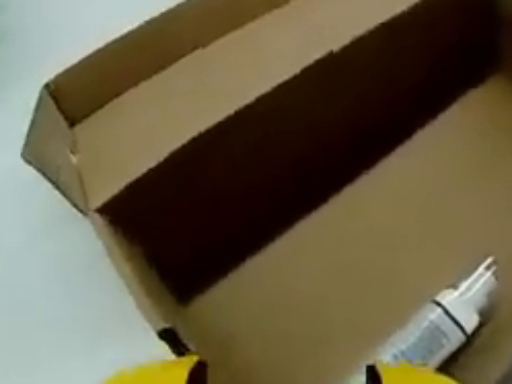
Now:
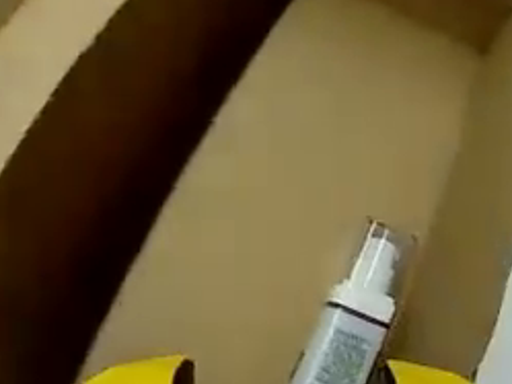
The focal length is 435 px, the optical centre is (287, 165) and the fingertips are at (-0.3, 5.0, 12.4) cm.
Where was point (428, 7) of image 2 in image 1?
out of view
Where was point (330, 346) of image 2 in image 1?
[421, 329]
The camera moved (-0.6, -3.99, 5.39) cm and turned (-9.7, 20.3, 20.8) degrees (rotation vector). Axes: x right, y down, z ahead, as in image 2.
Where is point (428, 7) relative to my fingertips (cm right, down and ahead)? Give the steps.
Match in image 1: out of view, so can't triangulate
Estimated depth ≈ 24.0 cm
Right of the camera ≈ 8.5 cm
Down from the camera ≈ -9.5 cm
From the fingertips = (right, down, depth) - fingertips = (8.5, -9.5, 24.0) - (-0.3, 5.0, 12.4) = (8.8, -14.5, 11.6) cm
Is that point where the fingertips would close? no
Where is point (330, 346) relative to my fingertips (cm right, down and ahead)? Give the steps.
Match in image 1: (421, 329)
Lens distortion: significant, but it mostly cancels in the depth
Corrected for the turn = (421, 329) rotated by (9.7, -20.3, -20.8) degrees = (295, 218)
Shift in y = 218 - 346 = -128 px
Pixels from centre = 218 - 165 = 53 px
Depth = (focal length * move down - pixels from centre * move ahead) / shift = (435 * (-3.99) - 53 * 5.39) / (-128) = (-1735.65 - 285.67) / (-128) = -2021.32 / (-128) = 15.8 cm
Right of the camera ≈ 1.6 cm
Down from the camera ≈ 7.1 cm
From the fingertips = (right, down, depth) - fingertips = (1.6, 7.1, 15.8) - (-0.3, 5.0, 12.4) = (1.9, 2.1, 3.4) cm
Is that point where the fingertips would close? no
